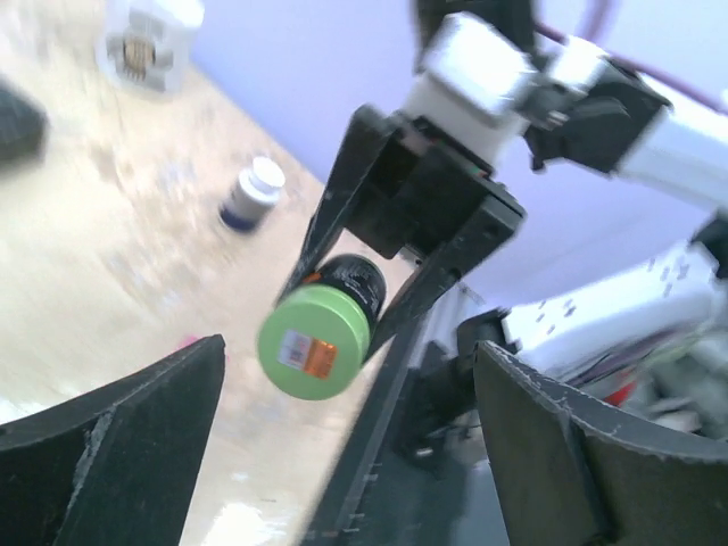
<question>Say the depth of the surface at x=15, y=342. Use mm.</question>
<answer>Somewhere near 326 millimetres.</answer>
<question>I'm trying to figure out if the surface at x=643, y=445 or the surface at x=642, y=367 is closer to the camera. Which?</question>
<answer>The surface at x=643, y=445 is closest.</answer>
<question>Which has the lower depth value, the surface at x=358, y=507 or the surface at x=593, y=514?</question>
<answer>It's the surface at x=593, y=514.</answer>
